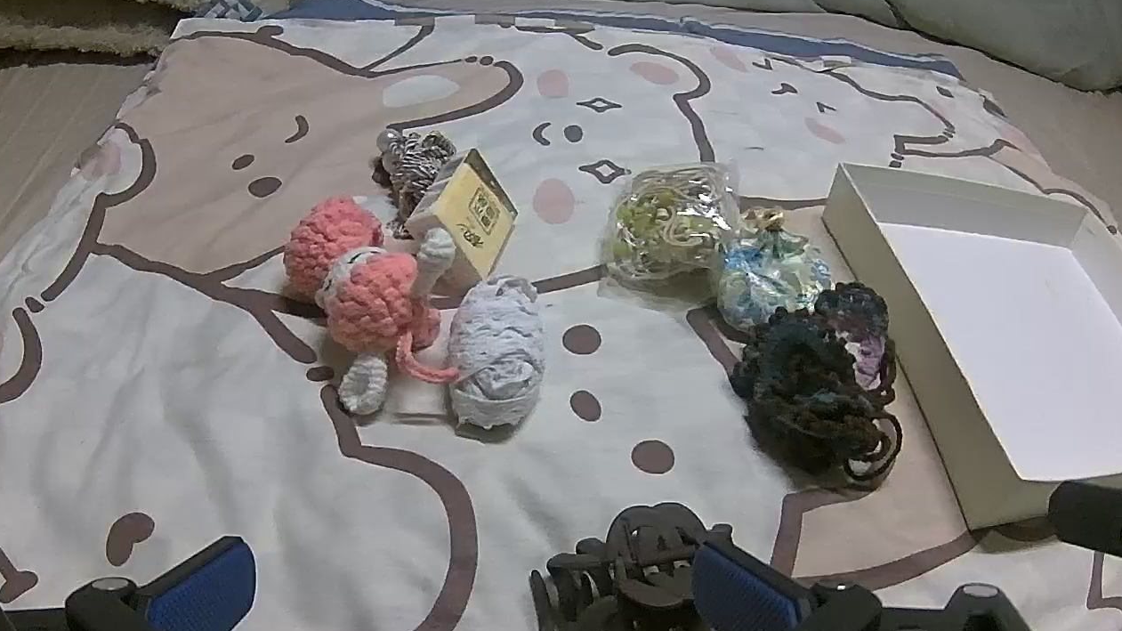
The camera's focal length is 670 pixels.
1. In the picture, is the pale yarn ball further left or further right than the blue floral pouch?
Left.
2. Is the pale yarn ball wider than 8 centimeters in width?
No.
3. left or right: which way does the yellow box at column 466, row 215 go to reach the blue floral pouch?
Right.
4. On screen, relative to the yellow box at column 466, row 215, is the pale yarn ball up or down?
Down.
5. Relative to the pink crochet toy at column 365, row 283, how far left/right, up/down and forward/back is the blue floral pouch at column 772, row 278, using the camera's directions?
Right by 22.3 centimeters, up by 1.4 centimeters, forward by 4.0 centimeters.
